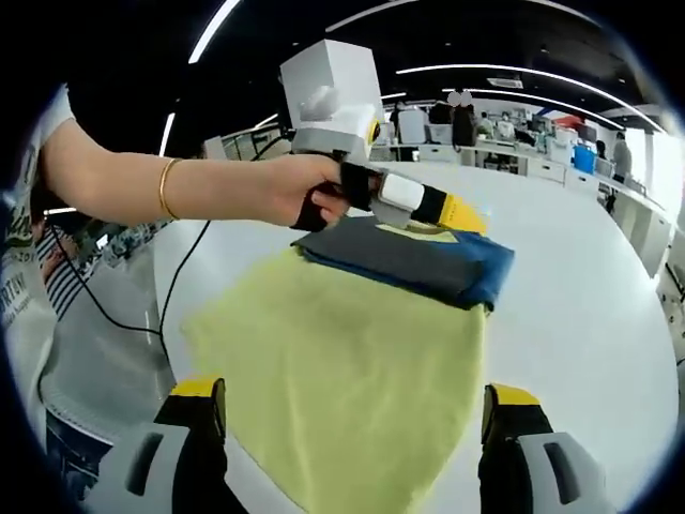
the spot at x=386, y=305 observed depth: 24.8 cm
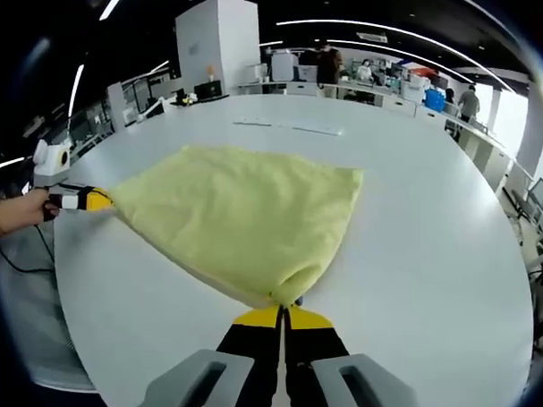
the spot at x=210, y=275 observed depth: 15.0 cm
